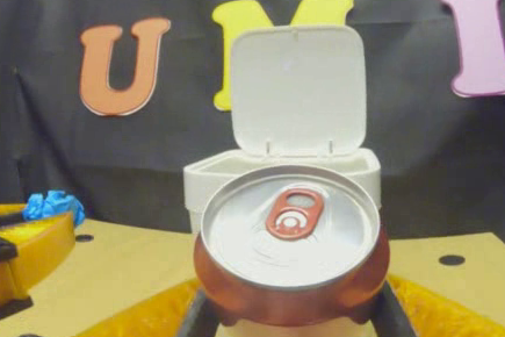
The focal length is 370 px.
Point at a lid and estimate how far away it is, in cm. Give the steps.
Location: (295, 61)
Edge pixels: (231, 91), (365, 91)
Size in pixels = 365 - 231 = 134 px
Real size ≈ 19.0 cm
Distance = focal length * real size / size in pixels = 370 * 19.0 / 134 = 52.5 cm
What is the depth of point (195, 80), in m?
0.890
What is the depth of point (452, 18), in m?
0.763
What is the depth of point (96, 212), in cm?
93.4
